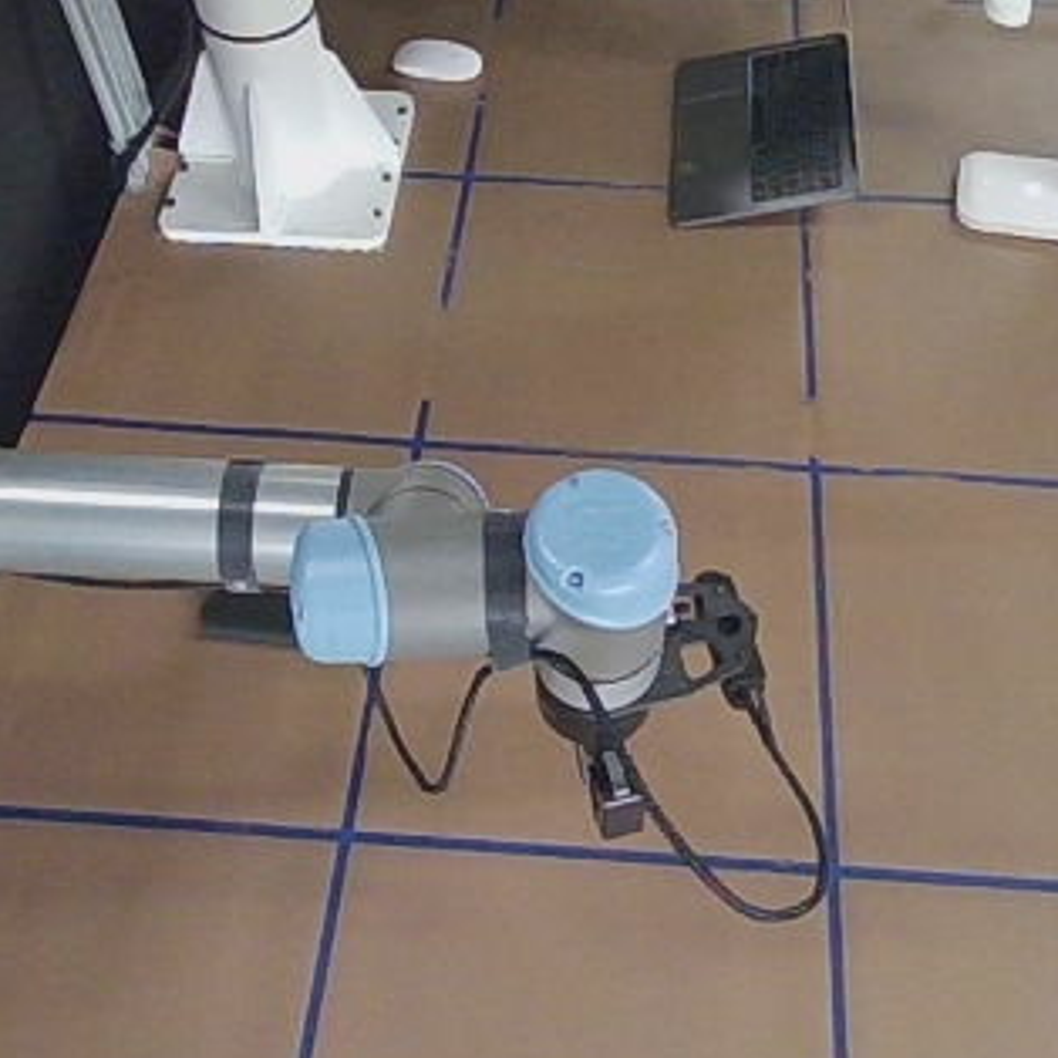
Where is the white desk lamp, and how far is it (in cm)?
(1009, 197), 143.8 cm
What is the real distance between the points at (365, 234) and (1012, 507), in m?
0.76
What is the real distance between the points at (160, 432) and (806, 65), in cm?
89.5
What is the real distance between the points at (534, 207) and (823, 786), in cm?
75.6
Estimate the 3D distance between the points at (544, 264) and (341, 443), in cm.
32.3
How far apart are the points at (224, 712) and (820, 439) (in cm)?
63.0
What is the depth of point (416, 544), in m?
0.62
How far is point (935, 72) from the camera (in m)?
1.61
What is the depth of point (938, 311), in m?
1.36
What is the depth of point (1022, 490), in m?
1.22
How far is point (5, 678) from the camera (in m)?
1.11
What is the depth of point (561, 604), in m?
0.61
